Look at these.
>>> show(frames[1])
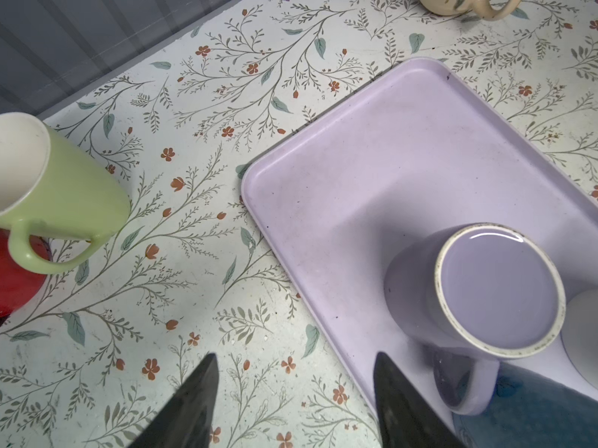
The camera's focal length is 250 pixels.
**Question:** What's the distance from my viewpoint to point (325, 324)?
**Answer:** About 9.1 inches.

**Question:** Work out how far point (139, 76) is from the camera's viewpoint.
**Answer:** I'd say 12.9 inches.

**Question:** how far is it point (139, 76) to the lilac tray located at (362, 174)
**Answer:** roughly 12.3 inches

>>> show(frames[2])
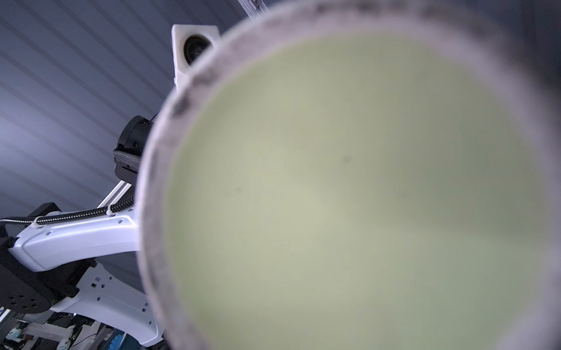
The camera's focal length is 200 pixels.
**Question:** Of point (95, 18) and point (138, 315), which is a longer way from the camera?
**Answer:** Point (95, 18), it's more distant.

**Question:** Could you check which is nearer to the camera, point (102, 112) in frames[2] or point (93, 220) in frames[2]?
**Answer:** Point (93, 220) in frames[2] is nearer the lens.

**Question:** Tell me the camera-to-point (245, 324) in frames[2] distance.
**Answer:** The depth is 2.6 inches.

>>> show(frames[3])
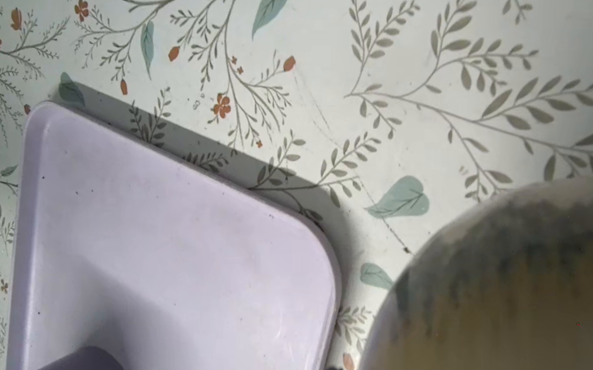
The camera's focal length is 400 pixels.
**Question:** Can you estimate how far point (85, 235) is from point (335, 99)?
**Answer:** 8.7 inches or so.

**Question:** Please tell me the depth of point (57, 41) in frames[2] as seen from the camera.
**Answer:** Somewhere near 19.2 inches.

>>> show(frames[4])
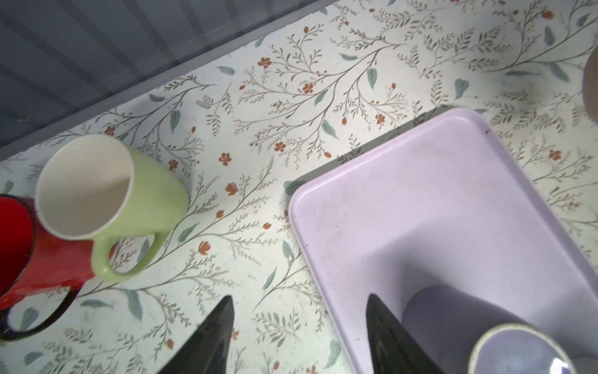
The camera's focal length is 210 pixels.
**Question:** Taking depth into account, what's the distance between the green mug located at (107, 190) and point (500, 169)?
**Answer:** About 17.7 inches apart.

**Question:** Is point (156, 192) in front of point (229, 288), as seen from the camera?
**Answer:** Yes

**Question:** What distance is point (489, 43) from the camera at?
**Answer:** Close to 11.6 inches.

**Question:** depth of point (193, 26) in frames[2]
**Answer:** 5.3 inches or so.

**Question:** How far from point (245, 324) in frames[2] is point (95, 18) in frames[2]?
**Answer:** Just about 29.5 inches.

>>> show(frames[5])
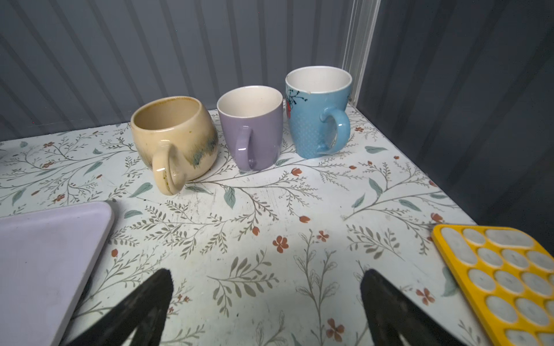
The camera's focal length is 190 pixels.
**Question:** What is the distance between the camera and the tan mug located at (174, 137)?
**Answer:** Estimated at 8.5 inches.

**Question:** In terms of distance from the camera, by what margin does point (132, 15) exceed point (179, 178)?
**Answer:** Point (132, 15) is farther by 4.7 inches.

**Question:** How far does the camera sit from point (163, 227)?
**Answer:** Somewhere near 9.0 inches.

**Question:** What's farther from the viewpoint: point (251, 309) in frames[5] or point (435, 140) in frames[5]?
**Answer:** Point (435, 140) in frames[5] is farther.

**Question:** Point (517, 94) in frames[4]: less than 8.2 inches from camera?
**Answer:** No

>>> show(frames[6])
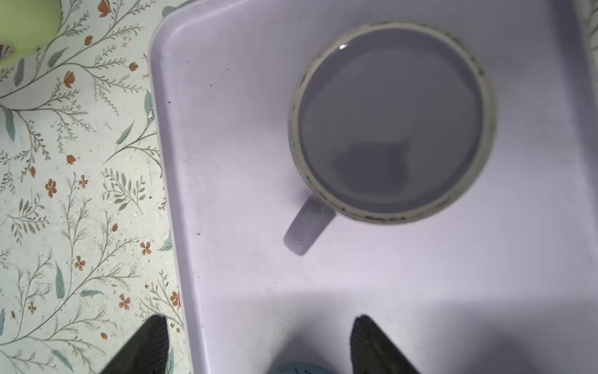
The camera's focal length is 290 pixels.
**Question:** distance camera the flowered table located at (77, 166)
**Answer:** Depth: 10.1 inches.

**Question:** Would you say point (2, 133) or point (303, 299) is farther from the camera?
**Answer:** It's point (2, 133).

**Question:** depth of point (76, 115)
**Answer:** It's roughly 9.9 inches from the lens.

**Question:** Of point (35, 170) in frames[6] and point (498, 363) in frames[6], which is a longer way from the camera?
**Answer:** Point (35, 170) in frames[6] is the more distant one.

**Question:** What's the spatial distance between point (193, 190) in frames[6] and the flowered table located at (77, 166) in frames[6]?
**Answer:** roughly 5.3 inches

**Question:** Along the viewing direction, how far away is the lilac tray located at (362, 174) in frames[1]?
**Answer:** Around 10.6 inches.

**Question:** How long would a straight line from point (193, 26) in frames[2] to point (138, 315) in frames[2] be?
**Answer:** Just about 18.8 inches.

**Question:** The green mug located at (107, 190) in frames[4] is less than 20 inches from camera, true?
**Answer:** Yes

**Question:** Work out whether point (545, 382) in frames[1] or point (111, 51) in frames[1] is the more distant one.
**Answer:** Point (111, 51) in frames[1], it's more distant.

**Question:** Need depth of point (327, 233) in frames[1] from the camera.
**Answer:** I'd say 10.0 inches.

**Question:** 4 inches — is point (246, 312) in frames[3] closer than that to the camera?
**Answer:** No

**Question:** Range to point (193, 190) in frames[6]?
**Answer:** Point (193, 190) in frames[6] sits about 9.0 inches away.

